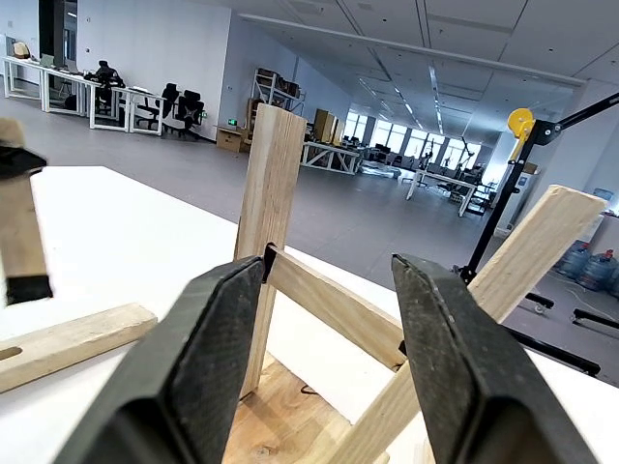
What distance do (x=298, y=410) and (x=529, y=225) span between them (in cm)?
20.0

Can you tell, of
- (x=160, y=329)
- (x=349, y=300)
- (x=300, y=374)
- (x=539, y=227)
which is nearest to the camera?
(x=160, y=329)

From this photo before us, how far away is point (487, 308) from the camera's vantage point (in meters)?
0.121

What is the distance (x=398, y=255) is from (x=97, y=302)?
13.78 inches

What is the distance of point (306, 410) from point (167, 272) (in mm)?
282

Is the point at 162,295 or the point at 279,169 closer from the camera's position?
the point at 279,169

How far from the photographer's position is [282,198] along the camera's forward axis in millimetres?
203

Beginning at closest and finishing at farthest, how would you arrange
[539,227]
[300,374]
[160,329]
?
[160,329]
[539,227]
[300,374]

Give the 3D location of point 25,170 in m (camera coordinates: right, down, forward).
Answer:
(-0.207, -0.053, 0.205)

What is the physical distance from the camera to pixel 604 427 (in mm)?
323

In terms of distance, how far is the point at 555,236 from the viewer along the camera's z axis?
109mm

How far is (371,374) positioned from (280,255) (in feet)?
0.650

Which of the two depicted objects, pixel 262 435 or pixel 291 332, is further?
pixel 291 332

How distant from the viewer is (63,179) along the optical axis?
62.2 centimetres

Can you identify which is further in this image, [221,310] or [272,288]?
[272,288]

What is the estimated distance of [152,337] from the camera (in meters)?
0.059

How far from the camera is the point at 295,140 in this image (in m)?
0.199

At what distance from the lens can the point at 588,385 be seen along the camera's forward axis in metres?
0.395

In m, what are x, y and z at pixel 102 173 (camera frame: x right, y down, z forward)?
(-0.532, -0.179, 0.718)

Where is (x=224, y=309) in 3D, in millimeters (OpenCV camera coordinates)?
(-23, 15, 71)

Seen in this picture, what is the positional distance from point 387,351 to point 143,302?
0.294 meters

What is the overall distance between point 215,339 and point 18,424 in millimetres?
243

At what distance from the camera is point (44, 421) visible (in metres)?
0.199
